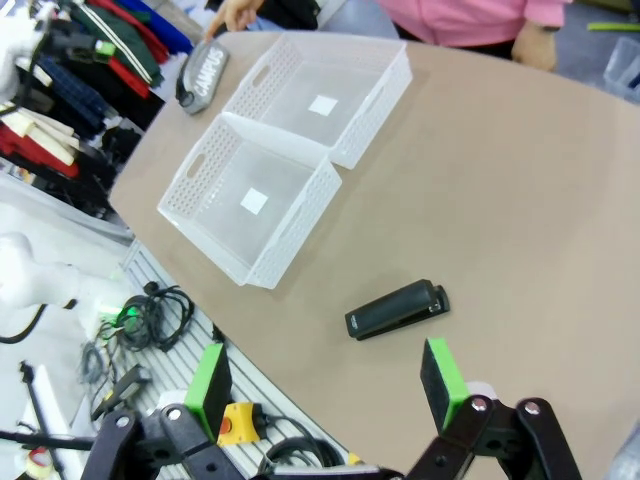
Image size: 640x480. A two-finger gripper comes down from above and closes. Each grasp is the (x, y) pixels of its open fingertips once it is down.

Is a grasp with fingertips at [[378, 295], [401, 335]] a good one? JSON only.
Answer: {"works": true}

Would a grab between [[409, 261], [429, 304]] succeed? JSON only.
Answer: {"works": false, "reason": "finger_hits_object"}

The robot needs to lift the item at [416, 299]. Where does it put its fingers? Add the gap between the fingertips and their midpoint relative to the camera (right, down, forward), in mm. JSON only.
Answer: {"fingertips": [[373, 290], [420, 335]], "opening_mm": 80, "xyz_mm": [88, 74, 410]}

